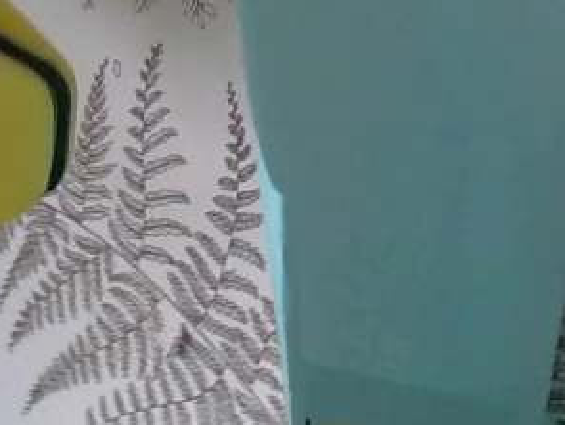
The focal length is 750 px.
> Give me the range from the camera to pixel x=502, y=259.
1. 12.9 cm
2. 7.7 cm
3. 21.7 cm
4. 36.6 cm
1. 12.9 cm
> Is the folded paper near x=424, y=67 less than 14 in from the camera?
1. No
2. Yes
2. Yes
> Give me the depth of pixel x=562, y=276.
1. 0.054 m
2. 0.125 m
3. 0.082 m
2. 0.125 m
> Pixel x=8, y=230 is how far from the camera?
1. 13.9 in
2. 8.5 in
2. 8.5 in
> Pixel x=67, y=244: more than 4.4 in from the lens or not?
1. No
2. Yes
2. Yes
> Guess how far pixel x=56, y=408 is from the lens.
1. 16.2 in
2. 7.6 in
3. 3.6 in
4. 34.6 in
2. 7.6 in
